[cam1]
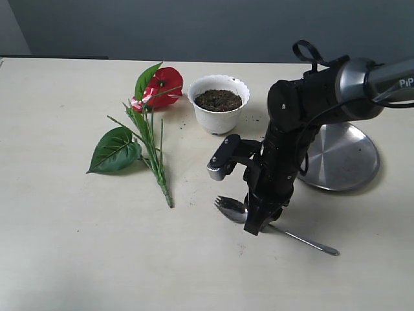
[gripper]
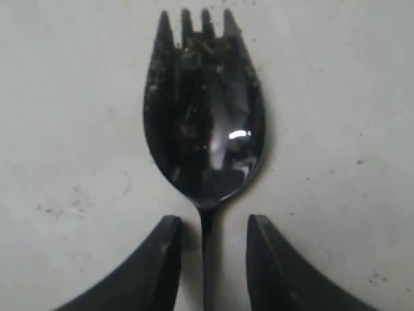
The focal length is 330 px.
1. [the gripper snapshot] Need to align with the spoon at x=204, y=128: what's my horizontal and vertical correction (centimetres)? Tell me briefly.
I'd say 0.3 cm to the left and 4.1 cm up.
